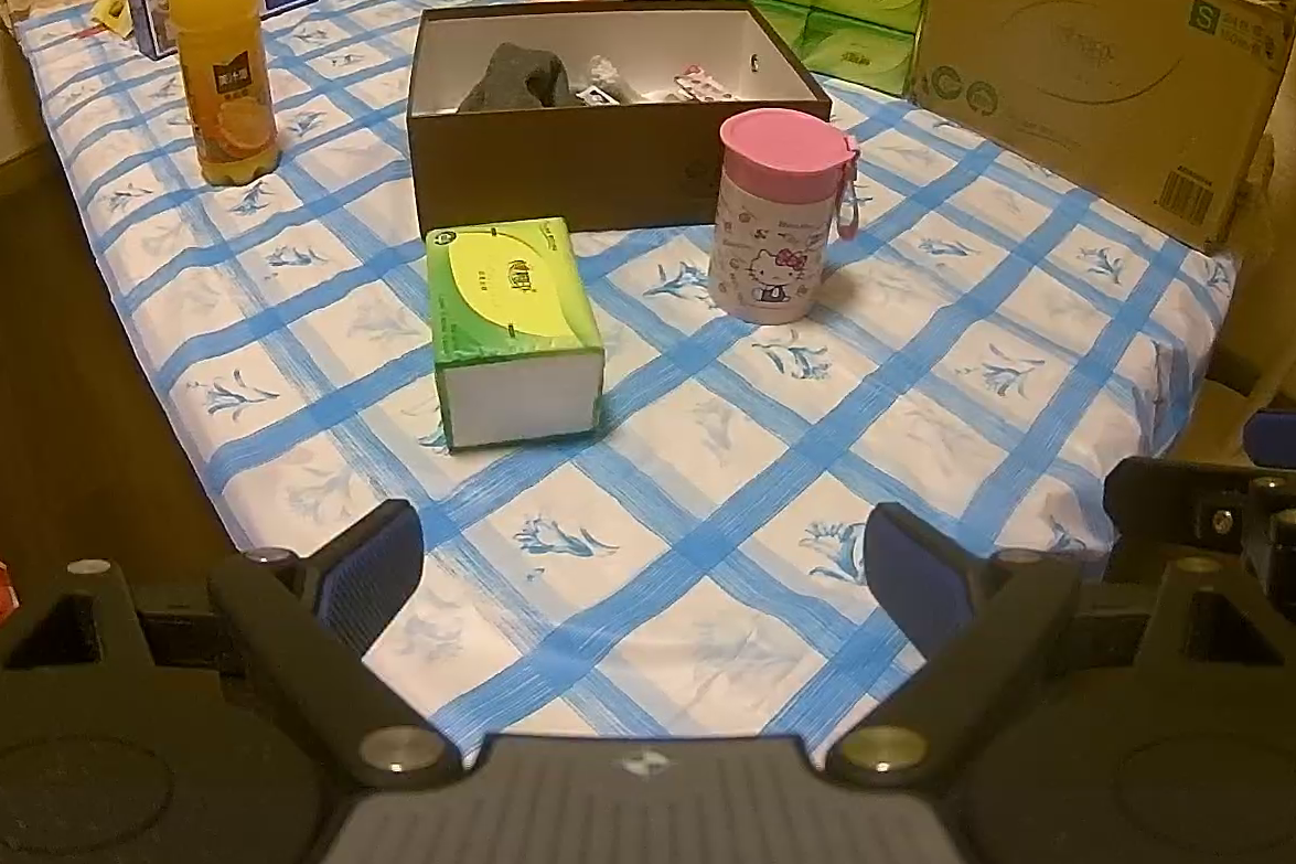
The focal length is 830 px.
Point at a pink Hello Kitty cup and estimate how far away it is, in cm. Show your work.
Pixel: (778, 216)
Edges: (776, 325), (792, 110)
Size in the image = sqrt((792 - 776)^2 + (325 - 110)^2) = 216 px
Physical size ≈ 16.0 cm
Distance = focal length * physical size / size in the image = 830 * 16.0 / 216 = 61.5 cm
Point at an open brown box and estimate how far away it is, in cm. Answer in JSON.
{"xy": [612, 134], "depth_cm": 63.0}
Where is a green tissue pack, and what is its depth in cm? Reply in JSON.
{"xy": [515, 332], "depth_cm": 47.3}
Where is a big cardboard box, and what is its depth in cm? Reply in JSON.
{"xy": [1109, 12], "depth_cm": 68.7}
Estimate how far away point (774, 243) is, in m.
0.57
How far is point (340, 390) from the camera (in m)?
0.54
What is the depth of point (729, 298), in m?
0.62
